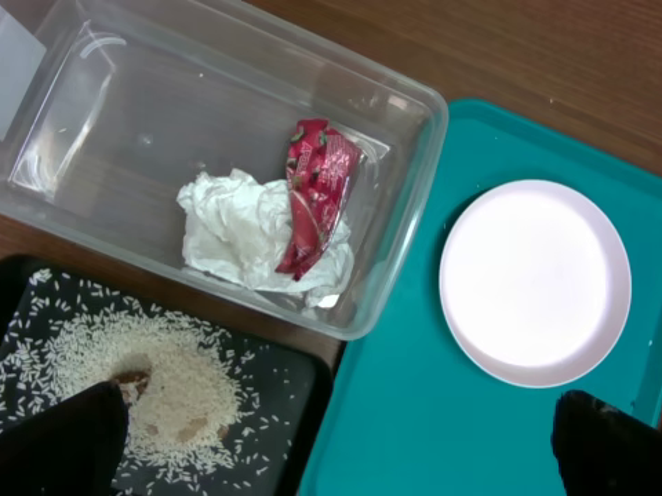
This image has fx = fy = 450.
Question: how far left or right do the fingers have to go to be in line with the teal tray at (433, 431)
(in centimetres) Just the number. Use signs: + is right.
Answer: +8.2

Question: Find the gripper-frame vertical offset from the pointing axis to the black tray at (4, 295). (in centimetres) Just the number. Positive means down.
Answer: +11.6

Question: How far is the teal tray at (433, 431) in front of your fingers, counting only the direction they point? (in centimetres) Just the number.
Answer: 21.5

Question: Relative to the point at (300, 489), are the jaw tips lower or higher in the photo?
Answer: higher

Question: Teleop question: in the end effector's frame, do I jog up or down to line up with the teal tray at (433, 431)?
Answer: down

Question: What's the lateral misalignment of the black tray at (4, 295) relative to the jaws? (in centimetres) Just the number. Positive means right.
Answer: -26.8

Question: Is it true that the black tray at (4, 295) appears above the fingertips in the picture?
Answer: yes

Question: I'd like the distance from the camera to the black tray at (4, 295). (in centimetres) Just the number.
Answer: 35.3

